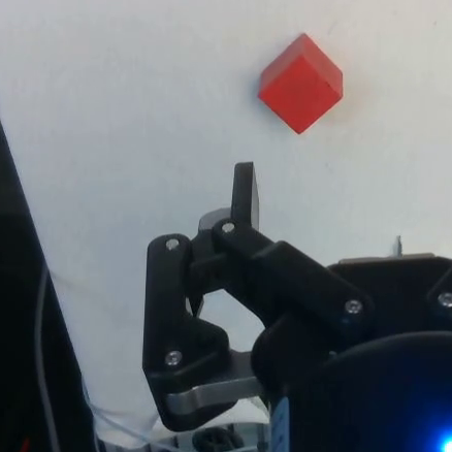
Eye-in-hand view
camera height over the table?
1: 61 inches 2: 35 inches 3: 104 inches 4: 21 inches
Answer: 4
